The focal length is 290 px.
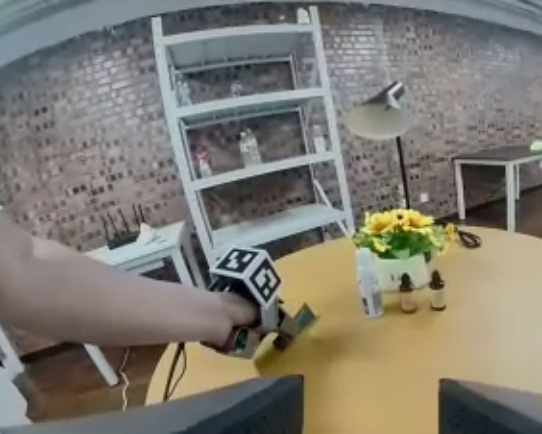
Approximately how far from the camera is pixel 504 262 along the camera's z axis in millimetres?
537

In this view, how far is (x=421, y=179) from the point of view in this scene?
8.907ft

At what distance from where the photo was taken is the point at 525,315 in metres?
0.36

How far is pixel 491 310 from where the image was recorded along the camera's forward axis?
0.41 m

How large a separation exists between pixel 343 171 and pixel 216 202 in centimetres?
108.9

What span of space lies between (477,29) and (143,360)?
4669 millimetres

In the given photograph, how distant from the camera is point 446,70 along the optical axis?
256.9cm

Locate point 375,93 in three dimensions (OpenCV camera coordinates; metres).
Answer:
(0.918, -1.193, 2.512)

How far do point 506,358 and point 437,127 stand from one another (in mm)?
2968

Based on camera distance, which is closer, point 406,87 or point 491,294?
point 491,294

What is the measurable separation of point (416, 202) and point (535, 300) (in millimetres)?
2586

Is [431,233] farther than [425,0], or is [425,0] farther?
[425,0]

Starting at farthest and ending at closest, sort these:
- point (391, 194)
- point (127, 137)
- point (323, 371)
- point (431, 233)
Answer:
point (391, 194) → point (127, 137) → point (431, 233) → point (323, 371)

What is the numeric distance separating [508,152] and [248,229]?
2.71 metres

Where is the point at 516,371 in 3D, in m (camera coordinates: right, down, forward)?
(0.324, 0.222, 0.272)

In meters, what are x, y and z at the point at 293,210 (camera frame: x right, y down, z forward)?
(0.179, -0.057, 2.467)

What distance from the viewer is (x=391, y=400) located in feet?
1.08

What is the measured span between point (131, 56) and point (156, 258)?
1612 mm

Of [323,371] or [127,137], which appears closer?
[323,371]

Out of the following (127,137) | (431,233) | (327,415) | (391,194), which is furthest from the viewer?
(391,194)

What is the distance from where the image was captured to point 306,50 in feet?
7.79

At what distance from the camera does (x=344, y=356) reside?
451 mm

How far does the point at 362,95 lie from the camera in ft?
8.21
